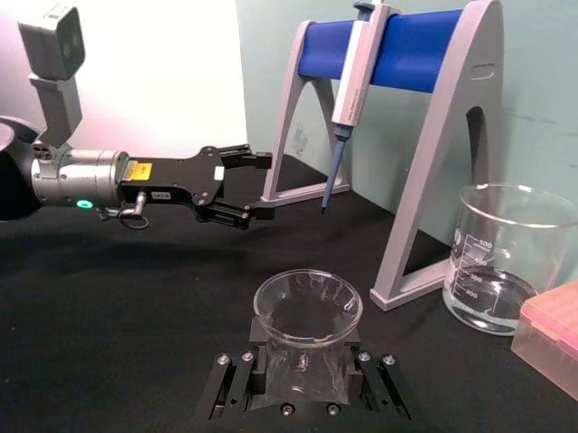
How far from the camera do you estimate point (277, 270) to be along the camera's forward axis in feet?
1.39

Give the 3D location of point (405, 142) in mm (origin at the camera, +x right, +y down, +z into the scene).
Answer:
(169, -106, 506)

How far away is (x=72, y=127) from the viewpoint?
0.30 metres

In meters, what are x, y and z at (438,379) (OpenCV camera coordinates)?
(0.122, 0.131, 0.284)

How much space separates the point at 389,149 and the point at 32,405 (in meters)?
0.51

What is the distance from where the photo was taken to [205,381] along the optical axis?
28.5 cm

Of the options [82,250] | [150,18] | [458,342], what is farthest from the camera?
[150,18]

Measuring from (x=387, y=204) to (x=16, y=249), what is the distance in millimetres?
541

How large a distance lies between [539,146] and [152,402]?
0.41m

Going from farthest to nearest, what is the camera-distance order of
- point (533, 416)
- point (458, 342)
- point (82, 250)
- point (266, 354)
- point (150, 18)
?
1. point (150, 18)
2. point (82, 250)
3. point (458, 342)
4. point (533, 416)
5. point (266, 354)

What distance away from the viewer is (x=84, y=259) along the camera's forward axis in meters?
0.45

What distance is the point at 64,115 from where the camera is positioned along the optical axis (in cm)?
28.4

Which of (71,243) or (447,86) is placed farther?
(71,243)

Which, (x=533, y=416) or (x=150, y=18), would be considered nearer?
(x=533, y=416)

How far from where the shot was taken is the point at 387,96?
0.52 meters

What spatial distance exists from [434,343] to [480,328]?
0.160 ft

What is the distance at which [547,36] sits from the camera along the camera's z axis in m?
0.32

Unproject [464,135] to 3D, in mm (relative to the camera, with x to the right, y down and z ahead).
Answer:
(209, -95, 416)

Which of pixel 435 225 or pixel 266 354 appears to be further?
pixel 435 225

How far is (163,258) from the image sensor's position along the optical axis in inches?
17.75

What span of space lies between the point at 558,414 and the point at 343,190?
441 millimetres

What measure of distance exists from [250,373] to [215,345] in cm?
20.2

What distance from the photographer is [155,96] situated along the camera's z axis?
3.172 ft
